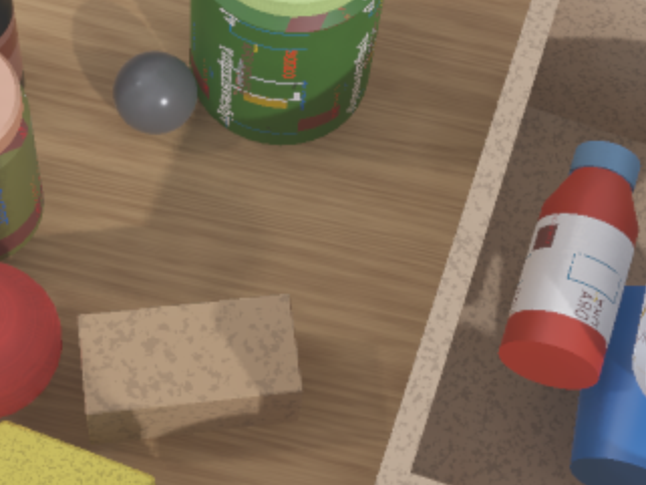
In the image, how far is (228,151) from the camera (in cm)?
89.0

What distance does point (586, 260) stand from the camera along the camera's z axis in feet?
2.564

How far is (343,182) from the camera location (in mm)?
888

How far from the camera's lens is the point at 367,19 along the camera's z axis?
812 mm

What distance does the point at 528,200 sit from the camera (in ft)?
2.912

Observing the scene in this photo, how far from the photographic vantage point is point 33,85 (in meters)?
0.898

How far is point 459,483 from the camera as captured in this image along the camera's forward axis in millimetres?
827

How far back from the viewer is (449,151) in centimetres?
89.9
